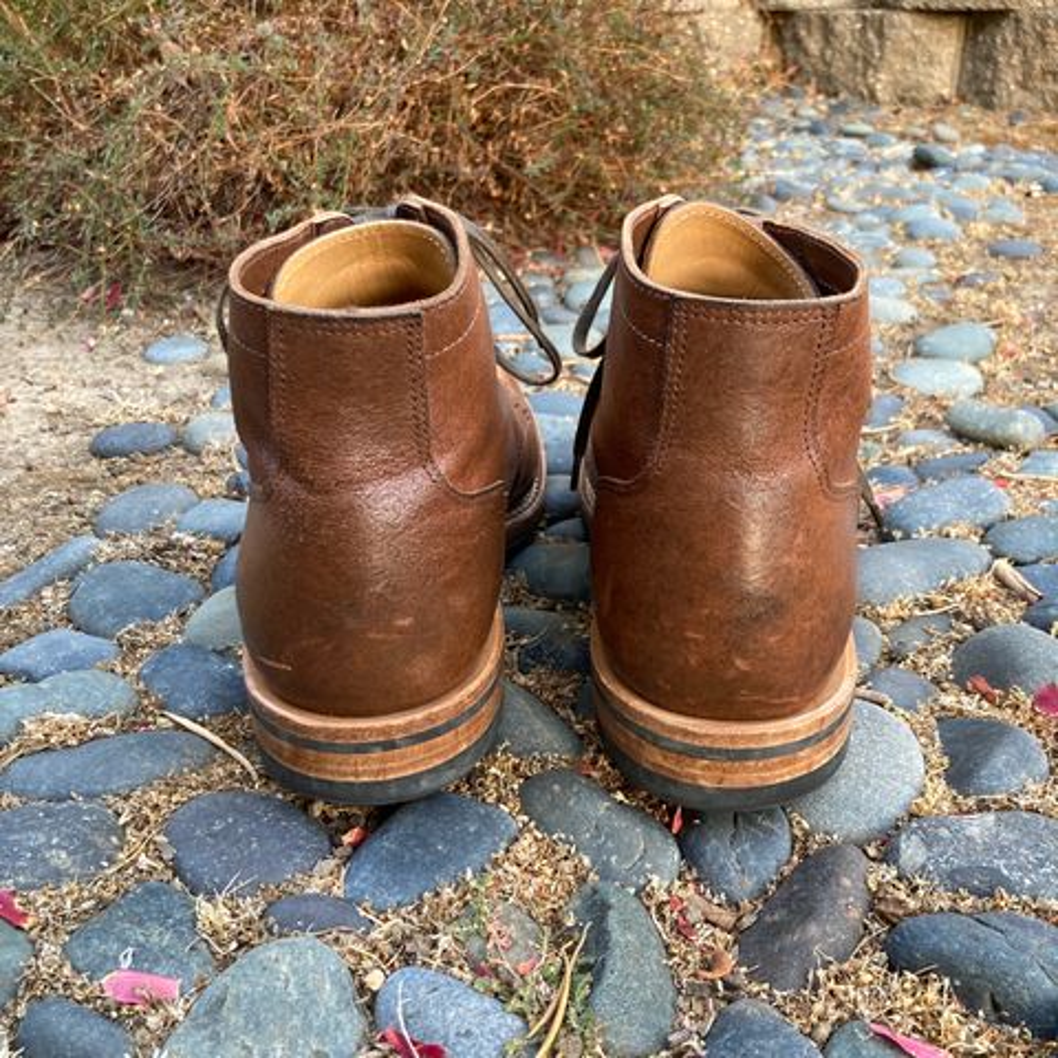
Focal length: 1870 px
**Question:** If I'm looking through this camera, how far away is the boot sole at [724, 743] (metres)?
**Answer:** 0.558 m

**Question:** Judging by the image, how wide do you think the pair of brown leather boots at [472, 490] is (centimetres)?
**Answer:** 17.9 cm

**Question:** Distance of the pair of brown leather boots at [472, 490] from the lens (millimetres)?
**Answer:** 567 mm

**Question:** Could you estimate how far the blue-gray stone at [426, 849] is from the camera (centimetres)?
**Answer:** 57.2 cm

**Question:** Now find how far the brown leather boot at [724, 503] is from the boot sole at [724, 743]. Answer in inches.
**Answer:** 2.9 in

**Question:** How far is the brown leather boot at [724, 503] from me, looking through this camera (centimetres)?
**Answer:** 54.5 cm

